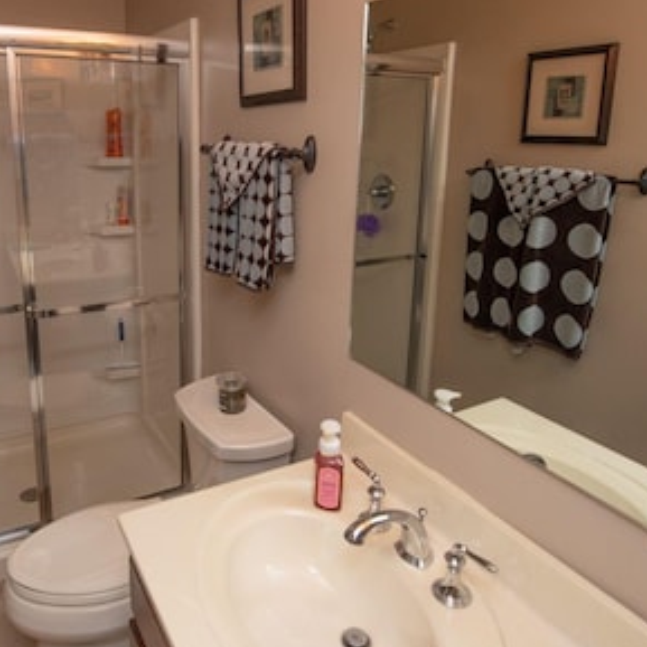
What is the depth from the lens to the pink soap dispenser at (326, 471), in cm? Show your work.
Edges: (331, 418), (327, 511)
Physical size across the view ≈ 18.1 cm
Apparent size = √((331 - 327)² + (511 - 418)²) = 93 px
Focal length ≈ 560 px
Distance = focal length × physical size / apparent size = 560 × 18.1 / 93 = 109.0 cm
